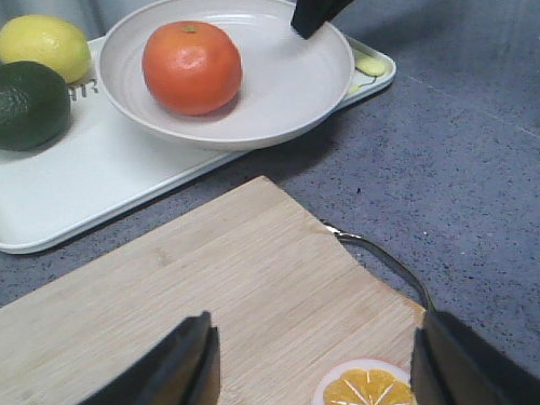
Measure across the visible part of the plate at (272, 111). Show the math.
Actual size ≈ 19.5 cm
Opposite edges: (96, 70), (353, 70)
Size in the image = 353 − 96 = 257 px
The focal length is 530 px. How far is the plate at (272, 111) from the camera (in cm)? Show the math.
Depth = focal length × actual size / size in the image = 530 × 19.5 / 257 = 40.2 cm
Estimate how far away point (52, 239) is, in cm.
36.0
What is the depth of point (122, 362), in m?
0.288
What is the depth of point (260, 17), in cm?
50.3
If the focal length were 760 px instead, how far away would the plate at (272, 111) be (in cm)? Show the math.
Depth = focal length × actual size / size in the image = 760 × 19.5 / 257 = 57.7 cm
